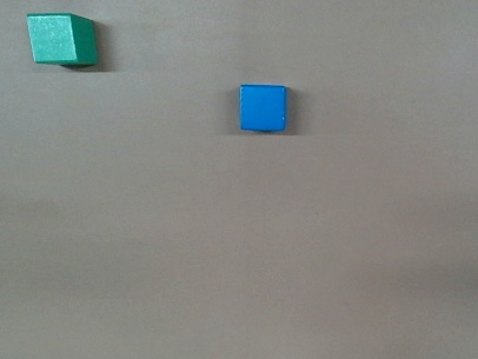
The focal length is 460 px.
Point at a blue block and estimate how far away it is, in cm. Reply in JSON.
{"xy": [263, 102], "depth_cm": 51.1}
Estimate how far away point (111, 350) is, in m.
0.663
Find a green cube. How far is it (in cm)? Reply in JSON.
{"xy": [61, 38], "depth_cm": 48.9}
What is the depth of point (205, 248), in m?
0.613
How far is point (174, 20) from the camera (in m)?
0.527
